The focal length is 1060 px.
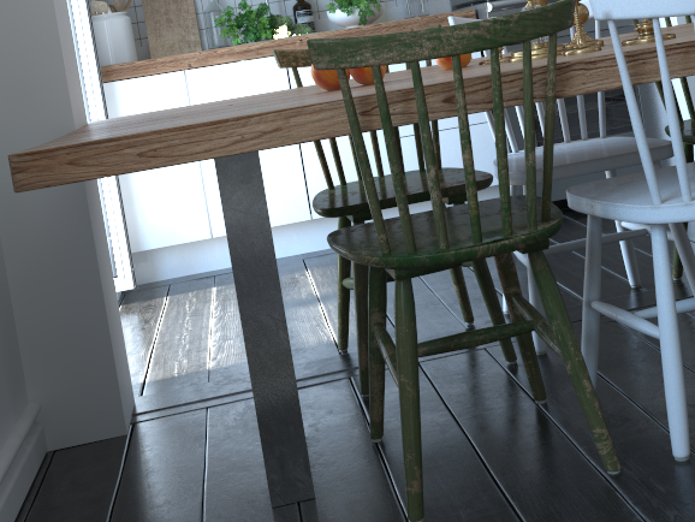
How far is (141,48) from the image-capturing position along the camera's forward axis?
4.59 metres

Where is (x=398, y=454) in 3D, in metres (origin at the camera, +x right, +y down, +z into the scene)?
(0.10, 0.37, 2.17)

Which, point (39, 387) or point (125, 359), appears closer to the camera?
point (39, 387)

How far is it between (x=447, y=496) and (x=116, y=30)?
9.28 feet

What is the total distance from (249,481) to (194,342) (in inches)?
46.3

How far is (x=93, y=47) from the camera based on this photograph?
12.6ft

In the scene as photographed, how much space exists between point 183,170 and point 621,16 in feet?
8.91

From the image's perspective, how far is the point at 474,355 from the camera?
269 cm

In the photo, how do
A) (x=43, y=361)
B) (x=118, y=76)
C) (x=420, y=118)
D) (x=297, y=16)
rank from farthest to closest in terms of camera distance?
1. (x=297, y=16)
2. (x=118, y=76)
3. (x=43, y=361)
4. (x=420, y=118)

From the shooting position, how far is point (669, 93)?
176cm

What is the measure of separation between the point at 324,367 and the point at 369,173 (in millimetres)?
1105

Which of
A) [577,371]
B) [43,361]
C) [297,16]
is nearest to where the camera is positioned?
[577,371]

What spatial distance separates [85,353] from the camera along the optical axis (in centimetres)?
254

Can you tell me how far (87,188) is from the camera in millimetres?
2499

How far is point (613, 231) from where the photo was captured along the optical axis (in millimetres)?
3790

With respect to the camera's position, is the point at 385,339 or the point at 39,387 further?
the point at 39,387

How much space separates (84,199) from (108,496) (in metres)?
0.66

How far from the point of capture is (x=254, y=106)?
7.19 ft

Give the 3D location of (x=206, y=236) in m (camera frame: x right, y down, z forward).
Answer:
(-0.56, -0.10, 4.27)

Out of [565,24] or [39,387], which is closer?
[565,24]

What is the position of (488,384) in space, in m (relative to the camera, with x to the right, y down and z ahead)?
(0.32, 0.27, 2.47)

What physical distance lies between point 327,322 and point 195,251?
1221mm

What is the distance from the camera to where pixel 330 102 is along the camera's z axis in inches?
69.6
